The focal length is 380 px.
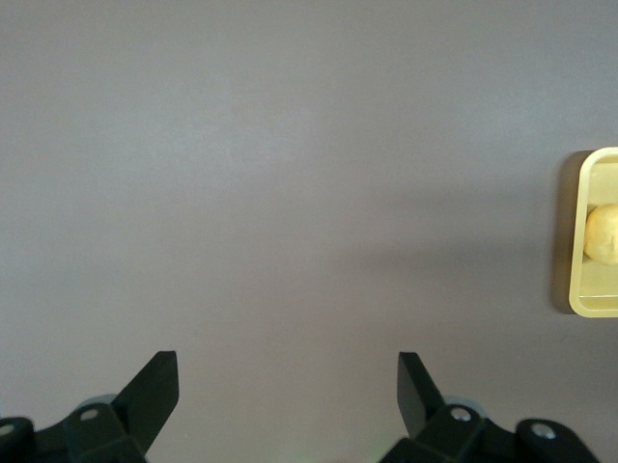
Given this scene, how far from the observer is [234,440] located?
2.258 ft

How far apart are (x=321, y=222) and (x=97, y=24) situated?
47.0cm

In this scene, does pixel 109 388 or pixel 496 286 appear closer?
pixel 496 286

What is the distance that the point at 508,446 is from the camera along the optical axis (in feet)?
0.323

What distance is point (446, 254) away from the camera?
1.973 ft

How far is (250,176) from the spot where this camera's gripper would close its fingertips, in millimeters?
477

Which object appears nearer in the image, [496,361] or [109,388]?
[496,361]

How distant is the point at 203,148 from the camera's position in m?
0.604

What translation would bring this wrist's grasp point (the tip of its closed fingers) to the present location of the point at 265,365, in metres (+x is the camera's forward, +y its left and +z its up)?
(0.494, 0.072, -0.166)

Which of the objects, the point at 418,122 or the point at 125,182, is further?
the point at 125,182

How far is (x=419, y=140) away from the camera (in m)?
0.576

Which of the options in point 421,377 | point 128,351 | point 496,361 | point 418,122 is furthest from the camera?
point 128,351

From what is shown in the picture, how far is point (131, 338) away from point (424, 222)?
549 millimetres

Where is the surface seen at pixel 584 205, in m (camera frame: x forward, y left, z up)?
(0.556, -0.409, 0.045)

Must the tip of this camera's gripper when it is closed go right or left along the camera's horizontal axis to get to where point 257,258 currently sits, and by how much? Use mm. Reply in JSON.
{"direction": "left", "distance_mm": 81}

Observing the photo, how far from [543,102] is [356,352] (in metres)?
0.489

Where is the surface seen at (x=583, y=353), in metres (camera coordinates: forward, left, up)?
(0.609, -0.446, -0.194)

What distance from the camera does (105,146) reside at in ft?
2.017

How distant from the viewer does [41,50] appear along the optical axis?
0.594 metres

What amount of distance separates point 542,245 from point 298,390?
47.2 centimetres

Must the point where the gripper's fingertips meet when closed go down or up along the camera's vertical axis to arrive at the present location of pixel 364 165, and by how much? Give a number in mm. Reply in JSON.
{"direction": "up", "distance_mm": 173}

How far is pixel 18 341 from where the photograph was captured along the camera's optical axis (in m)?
0.688

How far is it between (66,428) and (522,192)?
0.631m

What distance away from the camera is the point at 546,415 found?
0.630 metres

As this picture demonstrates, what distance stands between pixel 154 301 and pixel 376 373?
405 mm

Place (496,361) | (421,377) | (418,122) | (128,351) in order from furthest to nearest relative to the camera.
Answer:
(128,351) > (496,361) > (418,122) > (421,377)

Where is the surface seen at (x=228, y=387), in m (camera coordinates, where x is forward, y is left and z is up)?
(0.671, 0.150, -0.273)
